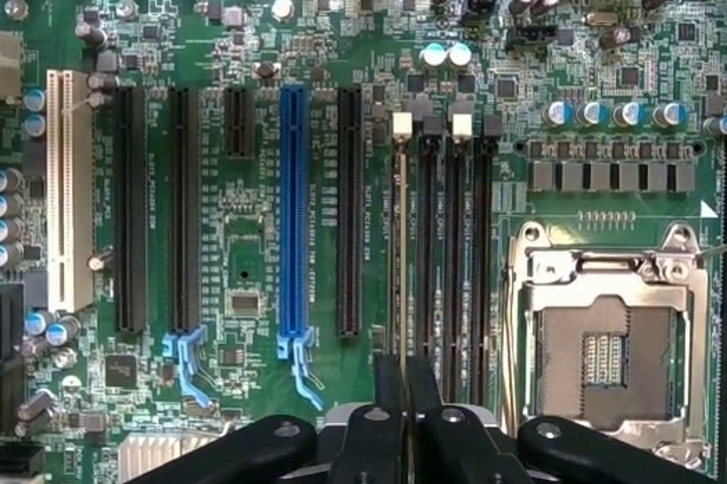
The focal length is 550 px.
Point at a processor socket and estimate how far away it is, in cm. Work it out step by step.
Position in the image: (608, 323)
Endpoints: (510, 341), (707, 345)
Size in pixels = √((707 − 510)² + (345 − 341)²) = 197 px
Actual size ≈ 7.5 cm
Distance from the camera = focal length × actual size / size in pixels = 550 × 7.5 / 197 = 20.9 cm
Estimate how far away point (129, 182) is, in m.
0.200
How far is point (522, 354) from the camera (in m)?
0.204
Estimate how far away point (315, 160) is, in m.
0.205
